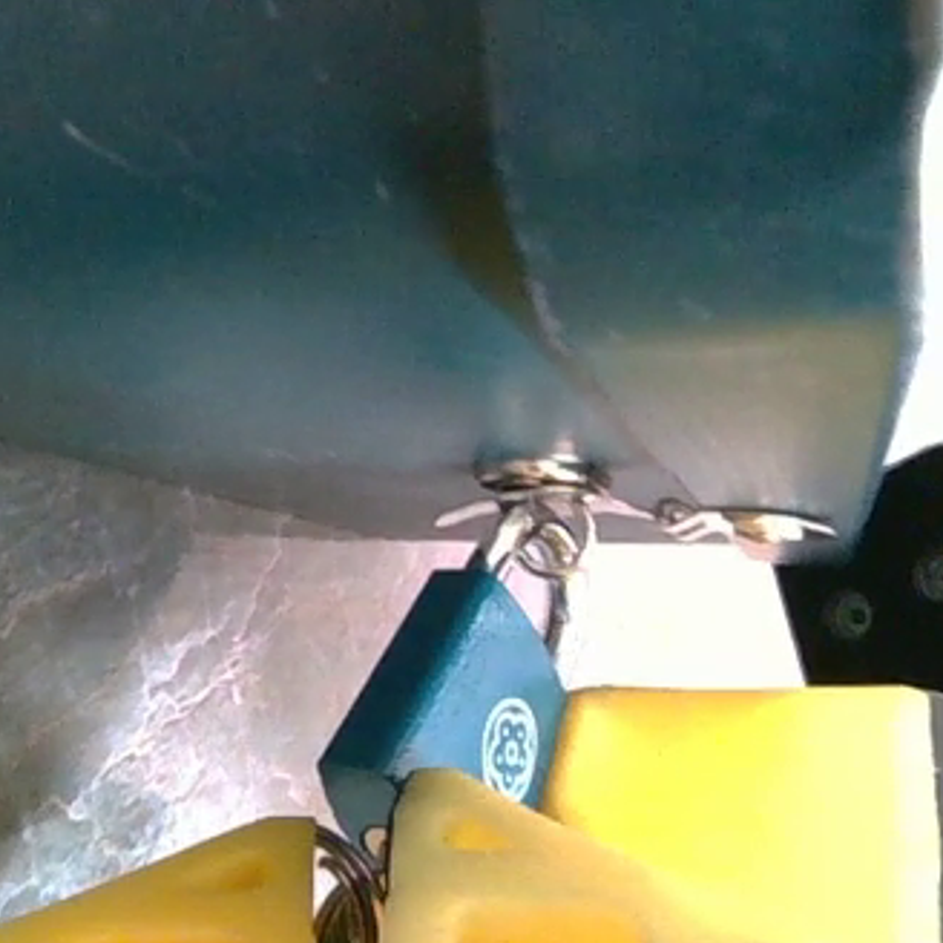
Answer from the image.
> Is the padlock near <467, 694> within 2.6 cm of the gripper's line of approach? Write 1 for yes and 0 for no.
1
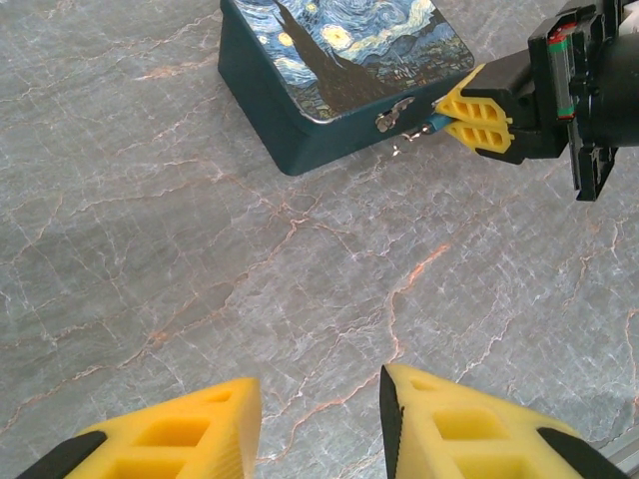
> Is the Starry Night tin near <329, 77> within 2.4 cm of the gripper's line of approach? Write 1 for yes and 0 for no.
0
